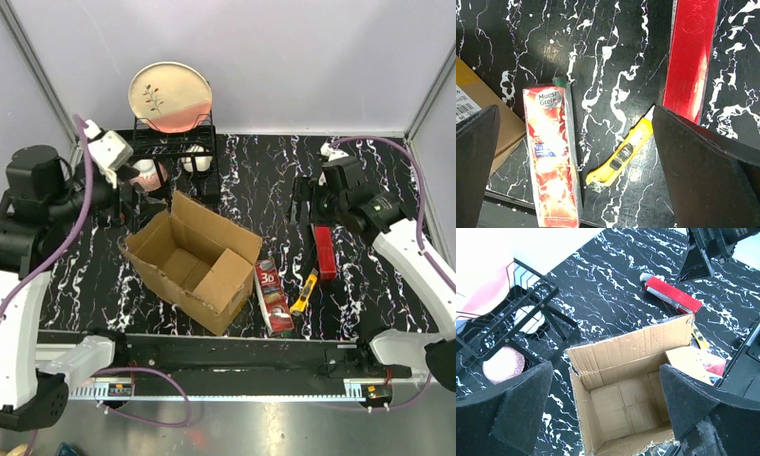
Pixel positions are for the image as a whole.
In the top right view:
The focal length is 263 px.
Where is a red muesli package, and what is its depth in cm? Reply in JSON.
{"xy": [552, 157], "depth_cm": 35.0}
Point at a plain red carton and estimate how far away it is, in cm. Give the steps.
Location: (693, 43)
Opposite edges: (672, 26), (713, 33)
Span in pixels = √((713 - 672)² + (33 - 26)²) = 42 px
True span ≈ 4.3 cm
Distance = focal length × true span / span in pixels = 263 × 4.3 / 42 = 26.9 cm
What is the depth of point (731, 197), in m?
0.07
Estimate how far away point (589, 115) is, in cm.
37.1
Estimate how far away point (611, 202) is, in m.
0.38
